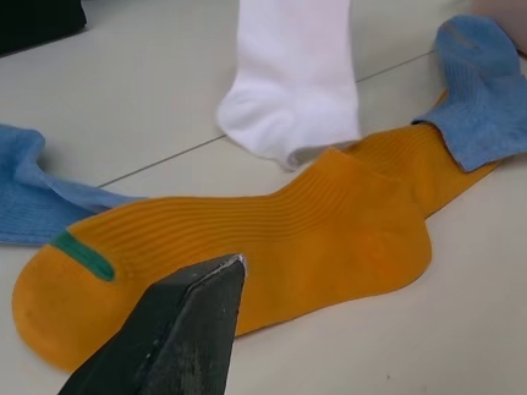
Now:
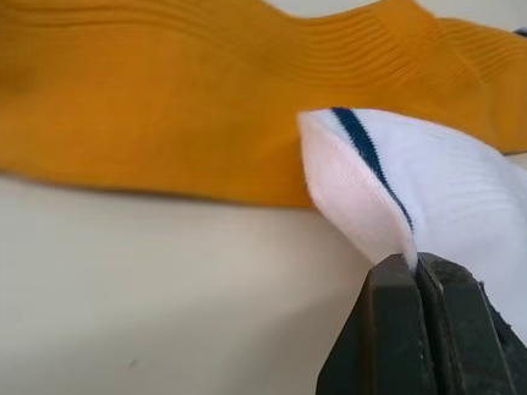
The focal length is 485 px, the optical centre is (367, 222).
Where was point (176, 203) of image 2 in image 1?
[255, 333]
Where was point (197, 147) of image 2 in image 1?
[254, 301]
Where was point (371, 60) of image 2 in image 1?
[325, 200]
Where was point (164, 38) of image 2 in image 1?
[216, 253]
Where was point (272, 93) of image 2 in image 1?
[278, 250]
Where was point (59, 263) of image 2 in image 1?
hidden
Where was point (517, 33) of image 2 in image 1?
[413, 124]
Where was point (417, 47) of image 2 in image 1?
[349, 179]
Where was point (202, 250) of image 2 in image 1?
[278, 352]
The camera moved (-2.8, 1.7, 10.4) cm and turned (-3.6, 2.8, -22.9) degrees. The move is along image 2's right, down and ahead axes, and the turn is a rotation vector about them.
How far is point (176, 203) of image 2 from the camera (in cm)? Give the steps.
Match in image 1: (255, 333)
Lens distortion: small
Without the rotation = (255, 333) rotated by (3.6, -2.8, 22.9) degrees = (203, 246)
Shift in y = 246 - 203 = 43 px
Pixels from centre = 246 - 222 = 24 px
Depth = (focal length × move down - pixels from centre × move ahead) / shift = (485 × 1.7 - 24 × 10.4) / 43 = (824.5 - 249.6) / 43 = 574.9 / 43 = 13.4 cm
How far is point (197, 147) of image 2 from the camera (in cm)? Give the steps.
Match in image 1: (254, 301)
Lens distortion: small
Without the rotation = (254, 301) rotated by (3.6, -2.8, 22.9) degrees = (214, 217)
Shift in y = 217 - 147 = 70 px
Pixels from centre = 217 - 222 = -5 px
Depth = (focal length × move down - pixels from centre × move ahead) / shift = (485 × 1.7 - (-5) × 10.4) / 70 = (824.5 - (-52)) / 70 = 876.5 / 70 = 12.5 cm
